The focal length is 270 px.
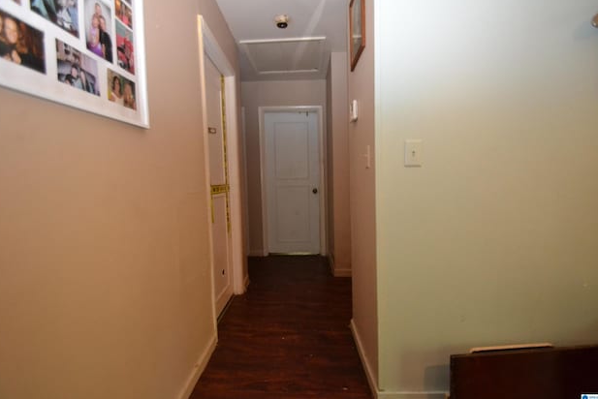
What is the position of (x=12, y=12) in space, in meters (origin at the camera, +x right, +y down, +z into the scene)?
(-0.61, -0.40, 0.56)

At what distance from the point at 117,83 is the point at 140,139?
210mm

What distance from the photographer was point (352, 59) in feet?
5.56

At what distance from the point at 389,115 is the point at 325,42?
5.98 ft

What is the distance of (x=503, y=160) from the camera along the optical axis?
1.22 meters

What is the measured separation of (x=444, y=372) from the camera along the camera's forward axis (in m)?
1.31

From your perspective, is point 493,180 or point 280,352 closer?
point 493,180

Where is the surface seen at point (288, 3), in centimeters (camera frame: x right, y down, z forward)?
(-8, -147, 200)

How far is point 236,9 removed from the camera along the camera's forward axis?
207cm

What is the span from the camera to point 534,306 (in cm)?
128

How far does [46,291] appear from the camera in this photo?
649 mm

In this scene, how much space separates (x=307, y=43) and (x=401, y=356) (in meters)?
2.68

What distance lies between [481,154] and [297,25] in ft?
6.21

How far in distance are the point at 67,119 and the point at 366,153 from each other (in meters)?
1.19

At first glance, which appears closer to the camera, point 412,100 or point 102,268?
point 102,268

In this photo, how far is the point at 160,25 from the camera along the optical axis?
120cm

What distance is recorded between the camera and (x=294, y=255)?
3.92 metres

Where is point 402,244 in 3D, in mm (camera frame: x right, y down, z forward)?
(483, 210, 1269)

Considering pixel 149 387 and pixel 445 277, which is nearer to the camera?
pixel 149 387

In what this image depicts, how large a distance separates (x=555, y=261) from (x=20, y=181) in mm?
1950

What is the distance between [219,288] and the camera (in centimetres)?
224

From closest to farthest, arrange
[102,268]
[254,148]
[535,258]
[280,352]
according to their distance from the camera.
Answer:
1. [102,268]
2. [535,258]
3. [280,352]
4. [254,148]

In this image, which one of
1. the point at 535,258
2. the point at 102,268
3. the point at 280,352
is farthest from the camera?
the point at 280,352
